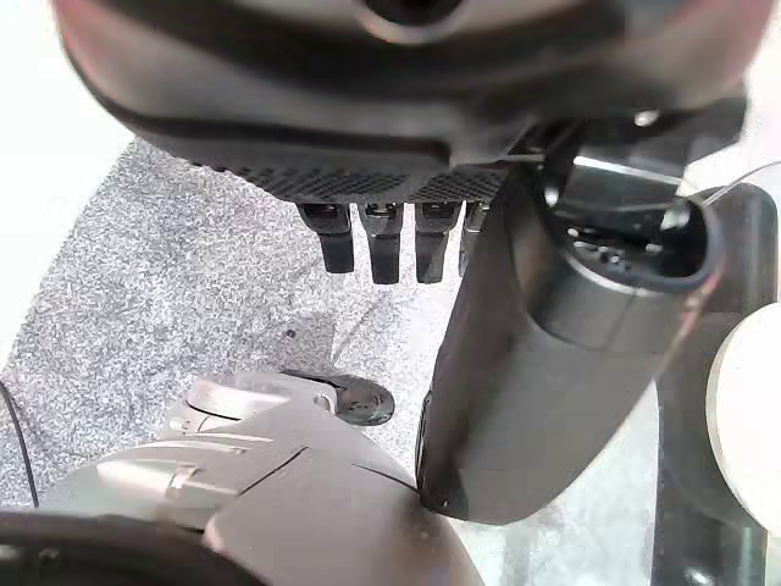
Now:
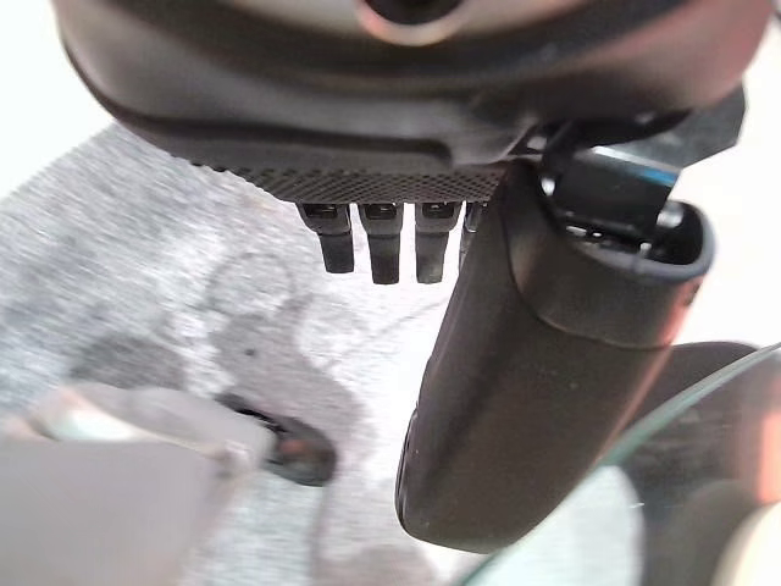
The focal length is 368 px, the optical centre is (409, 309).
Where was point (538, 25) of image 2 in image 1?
on the gripper
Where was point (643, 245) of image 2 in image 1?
on the gripper
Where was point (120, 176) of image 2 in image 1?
[138, 219]
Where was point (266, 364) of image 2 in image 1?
[306, 339]
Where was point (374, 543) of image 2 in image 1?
hidden
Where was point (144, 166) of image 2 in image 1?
[154, 205]
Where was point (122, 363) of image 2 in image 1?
[196, 368]
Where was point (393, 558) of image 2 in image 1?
hidden
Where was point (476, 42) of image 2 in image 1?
on the gripper
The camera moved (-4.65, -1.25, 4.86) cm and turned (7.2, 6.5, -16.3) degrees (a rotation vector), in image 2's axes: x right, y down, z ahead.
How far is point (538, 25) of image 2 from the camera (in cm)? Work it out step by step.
In image 1: it moves with the camera, so can't triangulate
Depth by eye ≈ 4.0 cm
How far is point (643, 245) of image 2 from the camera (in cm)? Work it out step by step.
In image 1: it moves with the camera, so can't triangulate
Depth by eye ≈ 5.4 cm
